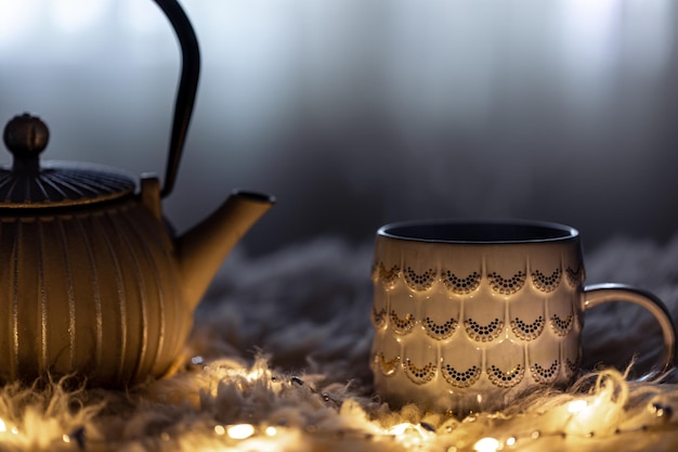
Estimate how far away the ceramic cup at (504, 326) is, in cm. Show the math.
Endpoints: (371, 315), (671, 317)
Physical size ≈ 13.2 cm
Size in the image = sqrt((671 - 371)^2 + (317 - 315)^2) = 300 px
Focal length ≈ 1580 px
Distance from the camera = focal length * physical size / size in the image = 1580 * 13.2 / 300 = 69.5 cm
